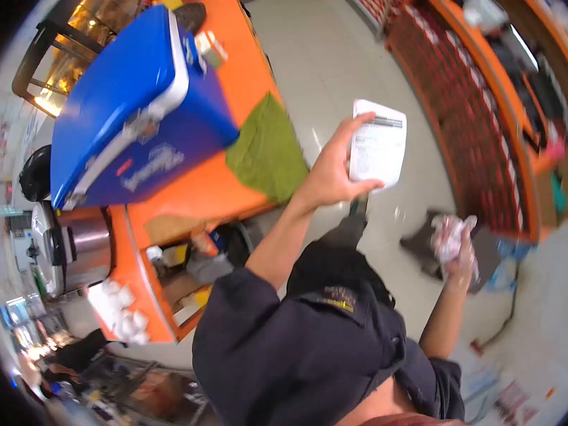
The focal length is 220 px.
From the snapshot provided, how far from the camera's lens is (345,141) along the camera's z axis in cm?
26.5

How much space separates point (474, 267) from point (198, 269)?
1.077 meters

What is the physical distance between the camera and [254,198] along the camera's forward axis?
1.967 feet

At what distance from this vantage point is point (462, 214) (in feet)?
3.387

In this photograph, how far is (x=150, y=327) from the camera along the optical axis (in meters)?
0.712

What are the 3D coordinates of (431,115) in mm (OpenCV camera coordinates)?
(961, -650, 1089)

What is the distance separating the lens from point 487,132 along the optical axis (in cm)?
64.8

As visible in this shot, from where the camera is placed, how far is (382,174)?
0.947 ft

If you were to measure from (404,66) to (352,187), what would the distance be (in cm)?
159.5

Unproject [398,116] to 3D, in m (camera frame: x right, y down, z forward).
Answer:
(0.157, -0.136, 0.250)

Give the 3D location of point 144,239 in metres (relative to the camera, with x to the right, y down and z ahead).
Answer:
(-0.516, 0.097, 0.681)

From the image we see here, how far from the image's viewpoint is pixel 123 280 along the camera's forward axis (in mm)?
732

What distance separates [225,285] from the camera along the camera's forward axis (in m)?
0.347

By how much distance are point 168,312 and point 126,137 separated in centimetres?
72.9

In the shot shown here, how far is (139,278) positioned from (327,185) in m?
0.829

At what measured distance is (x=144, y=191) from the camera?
572mm
